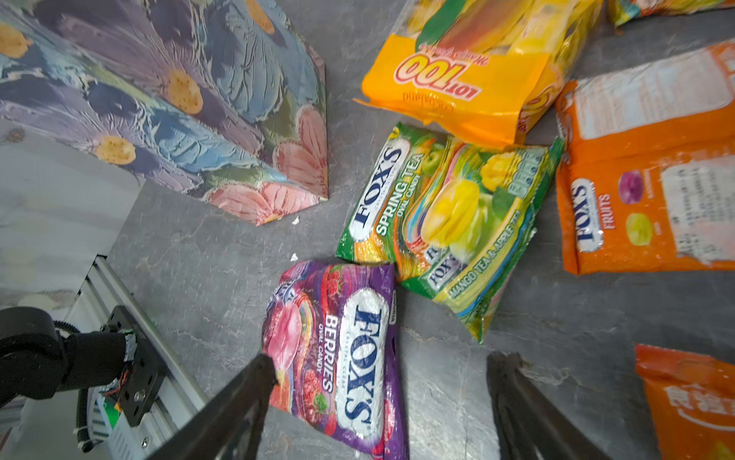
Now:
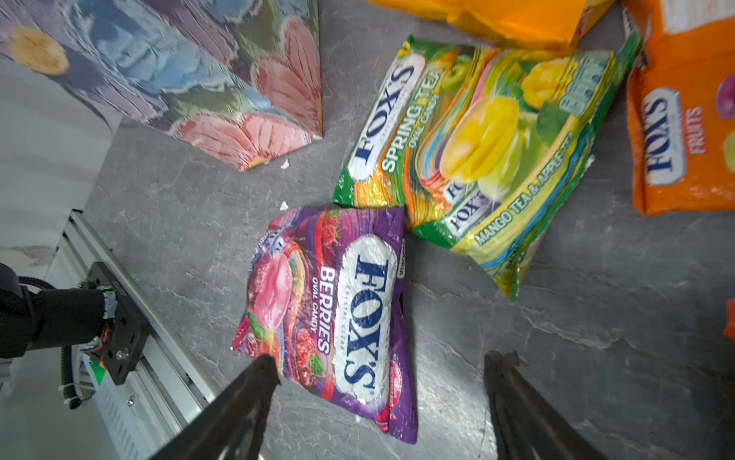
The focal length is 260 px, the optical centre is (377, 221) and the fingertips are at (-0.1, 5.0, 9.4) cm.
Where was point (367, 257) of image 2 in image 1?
[364, 307]
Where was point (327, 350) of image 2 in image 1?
[330, 389]
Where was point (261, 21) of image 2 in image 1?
[281, 115]
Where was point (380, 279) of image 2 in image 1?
[375, 325]
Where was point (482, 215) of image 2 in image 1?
[454, 273]
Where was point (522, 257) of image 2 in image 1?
[485, 309]
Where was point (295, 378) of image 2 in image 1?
[302, 415]
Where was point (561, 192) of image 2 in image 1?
[513, 256]
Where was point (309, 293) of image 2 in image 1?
[316, 338]
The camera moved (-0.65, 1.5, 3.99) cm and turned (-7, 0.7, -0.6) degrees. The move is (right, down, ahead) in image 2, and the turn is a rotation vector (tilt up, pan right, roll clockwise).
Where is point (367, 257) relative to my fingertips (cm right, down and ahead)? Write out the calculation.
Match in image 1: (364, 307)
Lens distortion: small, but non-square pixels can throw off triangulation
Estimated depth ~ 16.0 cm
Right of the camera = (x - centre x) * depth / focal length = (367 - 377) * 16.0 / 260 = -0.6 cm
Down from the camera = (y - centre y) * depth / focal length = (257 - 221) * 16.0 / 260 = 2.2 cm
Offset = (right, down, depth) - fingertips = (-0.6, 2.2, 16.0) - (-0.1, 5.0, 9.4) = (-0.5, -2.8, 6.6) cm
Between the fingers? no
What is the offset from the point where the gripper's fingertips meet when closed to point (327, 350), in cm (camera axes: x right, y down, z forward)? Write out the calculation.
Match in image 1: (330, 389)
Lens distortion: small
With the camera's turn undone = (330, 389) rotated by (7, -0.7, 0.6) degrees = (328, 347)
Disparity in y = 347 - 350 = -3 px, too small to triangulate
Estimated depth ~ 16.7 cm
Right of the camera ~ -3.2 cm
Down from the camera ~ 7.8 cm
Offset = (right, down, depth) - fingertips = (-3.2, 7.8, 16.7) - (-0.1, 5.0, 9.4) = (-3.1, 2.8, 7.3) cm
Between the fingers? no
